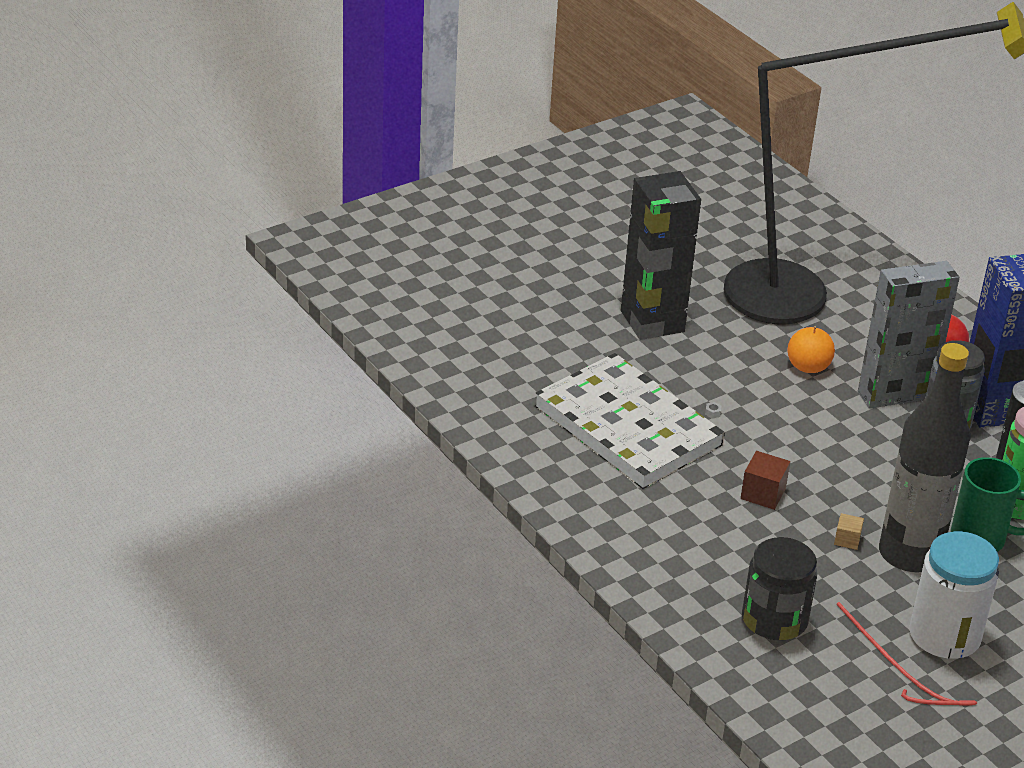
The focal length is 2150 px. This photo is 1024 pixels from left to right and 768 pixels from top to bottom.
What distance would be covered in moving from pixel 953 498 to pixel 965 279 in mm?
2047

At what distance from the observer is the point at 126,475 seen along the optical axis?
385.1cm

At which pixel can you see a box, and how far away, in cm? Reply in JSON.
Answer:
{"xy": [660, 254], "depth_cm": 280.1}

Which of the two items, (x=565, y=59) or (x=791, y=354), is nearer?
(x=791, y=354)

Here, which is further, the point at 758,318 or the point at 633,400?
the point at 758,318

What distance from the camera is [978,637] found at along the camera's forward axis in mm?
2426

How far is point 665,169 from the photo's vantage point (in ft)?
10.56

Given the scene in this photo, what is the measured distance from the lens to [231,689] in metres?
3.46

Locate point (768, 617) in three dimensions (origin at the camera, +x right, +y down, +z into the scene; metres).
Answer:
(0.289, 0.263, 2.422)

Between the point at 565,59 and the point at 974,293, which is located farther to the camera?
the point at 565,59

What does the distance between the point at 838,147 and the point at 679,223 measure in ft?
7.08

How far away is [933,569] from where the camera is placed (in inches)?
93.91

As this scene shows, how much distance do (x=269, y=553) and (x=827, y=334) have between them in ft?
4.15

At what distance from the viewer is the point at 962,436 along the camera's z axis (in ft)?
8.00

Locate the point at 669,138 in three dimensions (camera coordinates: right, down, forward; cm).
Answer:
(24.1, -37.5, 328.9)

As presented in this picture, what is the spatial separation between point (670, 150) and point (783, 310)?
44.4cm

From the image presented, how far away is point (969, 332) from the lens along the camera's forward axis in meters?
2.93

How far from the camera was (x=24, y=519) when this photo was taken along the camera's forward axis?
12.292ft
